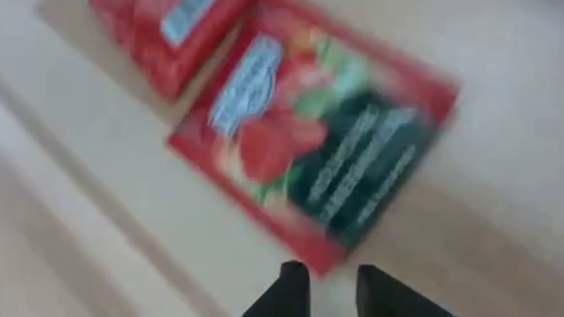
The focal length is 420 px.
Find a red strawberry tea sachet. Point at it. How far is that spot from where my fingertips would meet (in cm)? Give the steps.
Where the fingertips would meet: pixel (333, 278), depth ≈ 10.9 cm
Red strawberry tea sachet: pixel (308, 128), depth ≈ 12.8 cm
Ahead = object depth - fingertip depth = 12.8 - 10.9 = 1.9 cm
Right of the fingertips ≈ -0.6 cm
Down from the fingertips ≈ -4.3 cm
Straight-line distance = sqrt(ahead^2 + right^2 + down^2) = sqrt(1.9^2 + (-0.6)^2 + (-4.3)^2) = 4.7 cm
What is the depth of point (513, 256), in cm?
10.6
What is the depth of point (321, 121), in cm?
12.7
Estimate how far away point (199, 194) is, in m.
0.146
